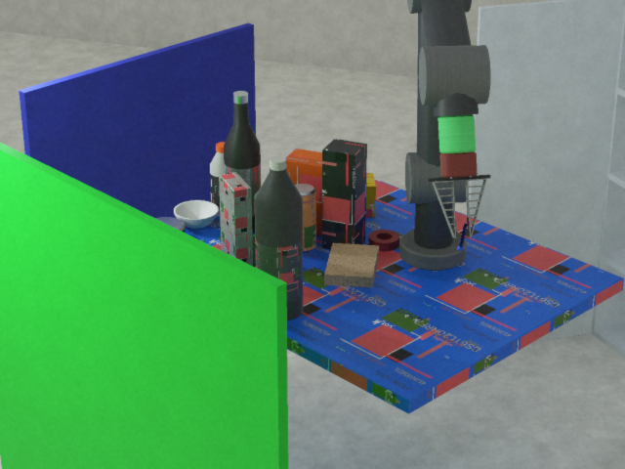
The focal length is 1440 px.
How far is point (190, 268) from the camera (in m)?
2.238
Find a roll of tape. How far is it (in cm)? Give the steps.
Position in the image: (385, 239)
Opposite edges: (369, 240), (398, 240)
Size in the image = 398 − 369 = 29 px
Physical size ≈ 6.0 cm
Distance from the camera = focal length × physical size / size in the image = 1440 × 6.0 / 29 = 297.9 cm
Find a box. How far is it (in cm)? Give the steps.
Position in the image: (352, 265)
Opposite edges: (327, 263), (376, 266)
Size in the image = √((376 − 327)² + (266 − 263)²) = 49 px
Physical size ≈ 9.8 cm
Distance from the camera = focal length × physical size / size in the image = 1440 × 9.8 / 49 = 288.0 cm
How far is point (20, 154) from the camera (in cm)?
253.5
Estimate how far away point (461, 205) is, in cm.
481.1
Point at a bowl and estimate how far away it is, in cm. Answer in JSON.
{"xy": [196, 213], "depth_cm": 308.6}
